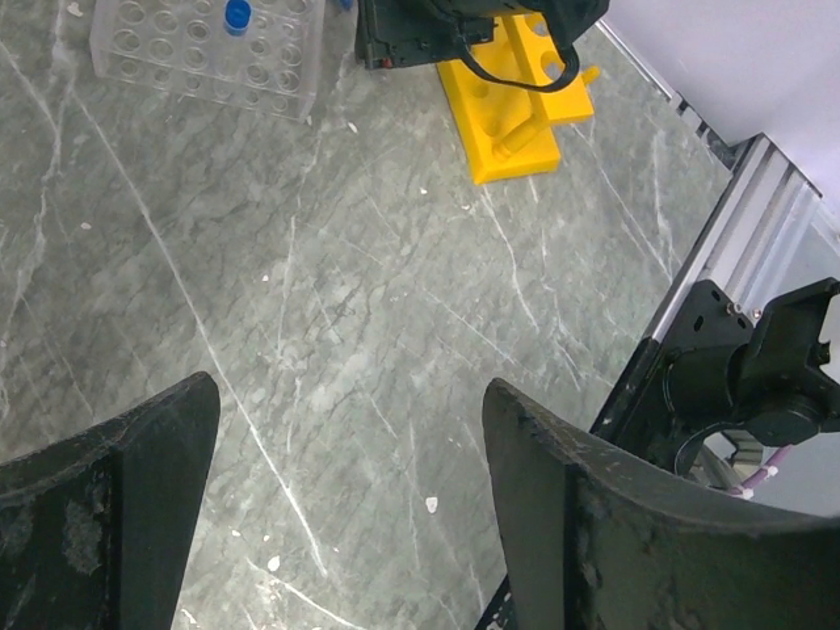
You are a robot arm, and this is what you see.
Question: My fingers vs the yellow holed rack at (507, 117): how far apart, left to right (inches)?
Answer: Just about 4.0 in to the right.

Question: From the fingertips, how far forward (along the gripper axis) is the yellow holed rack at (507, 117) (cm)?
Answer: About 29.5 cm, forward only.

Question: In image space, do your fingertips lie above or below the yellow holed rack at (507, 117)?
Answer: In the picture, the fingertips are below the yellow holed rack at (507, 117).

